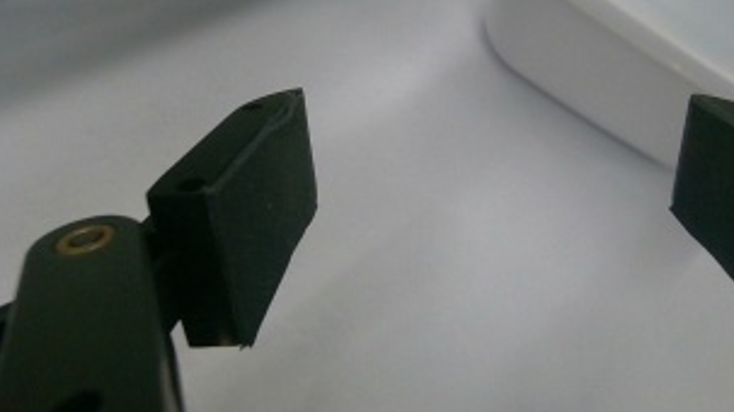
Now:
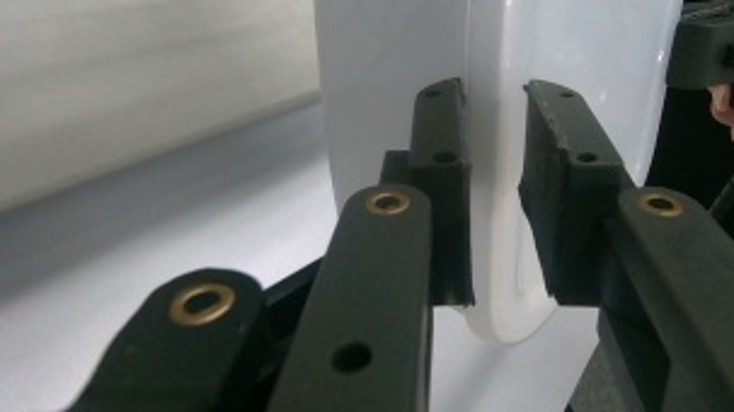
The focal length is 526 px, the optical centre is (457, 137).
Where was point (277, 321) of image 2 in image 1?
on the gripper
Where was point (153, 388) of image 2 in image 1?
on the gripper
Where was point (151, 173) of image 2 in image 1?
out of view
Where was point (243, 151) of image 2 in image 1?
out of view
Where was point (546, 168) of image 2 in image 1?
on the gripper
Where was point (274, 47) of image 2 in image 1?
out of view
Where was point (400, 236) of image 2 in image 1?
on the gripper
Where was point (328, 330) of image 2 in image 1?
on the gripper
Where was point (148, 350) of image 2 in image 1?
on the gripper
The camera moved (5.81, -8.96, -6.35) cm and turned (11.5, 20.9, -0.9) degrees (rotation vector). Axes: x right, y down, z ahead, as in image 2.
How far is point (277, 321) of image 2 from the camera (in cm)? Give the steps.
In image 1: it moves with the camera, so can't triangulate
Depth ≈ 6.6 cm
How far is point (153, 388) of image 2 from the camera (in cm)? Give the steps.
In image 1: it moves with the camera, so can't triangulate
Depth ≈ 4.8 cm
